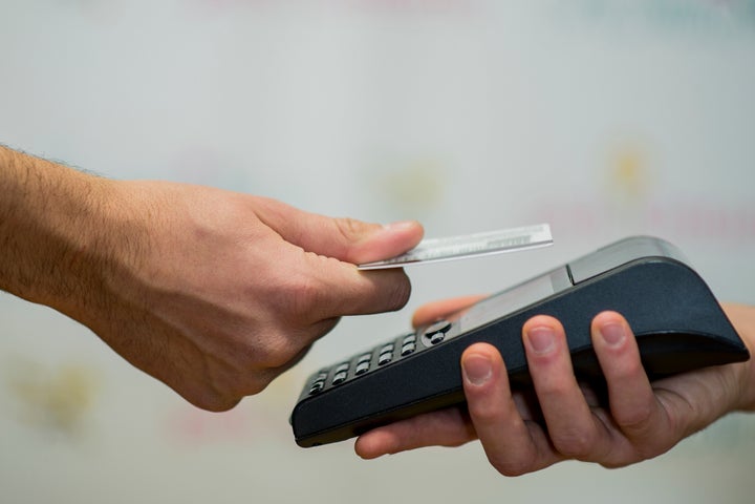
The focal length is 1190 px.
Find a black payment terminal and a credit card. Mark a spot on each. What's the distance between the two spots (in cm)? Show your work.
Black payment terminal: at (501, 318), depth ≈ 42.8 cm
Credit card: at (469, 247), depth ≈ 45.6 cm
Difference in the image plane ≈ 2.7 cm
Depth difference = 45.6 - 42.8 = 2.8 cm
Total distance = √(difference in the image plane² + depth difference²) = √(2.7² + 2.8²) = 3.9 cm
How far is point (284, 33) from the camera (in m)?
0.67
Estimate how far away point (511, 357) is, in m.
0.43
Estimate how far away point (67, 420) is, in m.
0.68
